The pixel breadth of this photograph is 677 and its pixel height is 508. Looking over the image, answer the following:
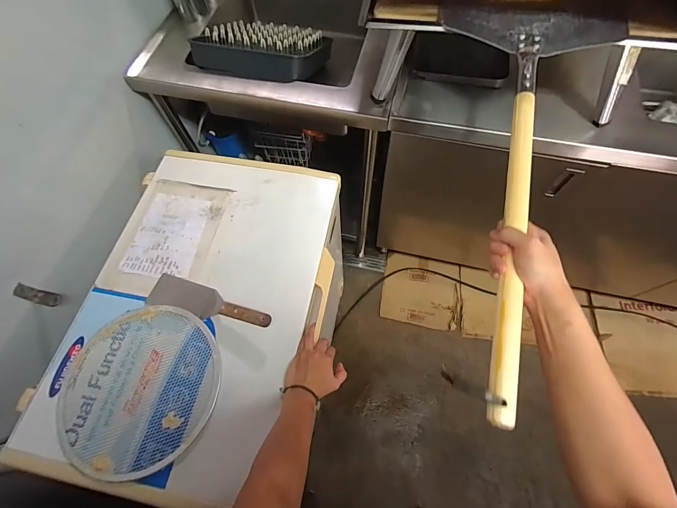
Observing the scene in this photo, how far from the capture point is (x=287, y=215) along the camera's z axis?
0.794m

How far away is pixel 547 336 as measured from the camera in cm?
37.5

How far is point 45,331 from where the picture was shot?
82.2 cm

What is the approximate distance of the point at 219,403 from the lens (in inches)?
23.62

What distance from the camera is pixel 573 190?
4.310 feet

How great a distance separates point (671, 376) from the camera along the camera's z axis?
1323 millimetres

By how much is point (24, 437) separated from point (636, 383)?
193.7 centimetres

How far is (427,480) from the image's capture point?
1.206 m

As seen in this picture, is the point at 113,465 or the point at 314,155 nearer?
the point at 113,465

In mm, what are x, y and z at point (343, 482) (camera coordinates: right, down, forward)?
(20, 859, 1227)

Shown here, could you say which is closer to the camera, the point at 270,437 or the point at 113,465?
the point at 270,437

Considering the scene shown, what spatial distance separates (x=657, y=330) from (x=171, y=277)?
185.6cm

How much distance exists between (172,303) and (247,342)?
18.1cm

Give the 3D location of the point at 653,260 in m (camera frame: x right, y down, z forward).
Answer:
(1.151, 0.024, 1.192)

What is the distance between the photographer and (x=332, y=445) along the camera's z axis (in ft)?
4.144

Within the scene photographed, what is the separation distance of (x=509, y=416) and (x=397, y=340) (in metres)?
1.088

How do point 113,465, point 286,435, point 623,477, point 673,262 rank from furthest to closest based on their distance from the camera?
point 673,262
point 113,465
point 286,435
point 623,477

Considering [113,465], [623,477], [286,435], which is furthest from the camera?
[113,465]

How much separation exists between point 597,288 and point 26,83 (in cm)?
189.7

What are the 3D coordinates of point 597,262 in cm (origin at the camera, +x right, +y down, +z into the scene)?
(107.4, 3.6, 135.7)

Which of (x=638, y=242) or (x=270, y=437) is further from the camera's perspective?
(x=638, y=242)

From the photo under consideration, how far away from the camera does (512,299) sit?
14.93 inches

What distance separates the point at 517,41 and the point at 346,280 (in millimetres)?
1108
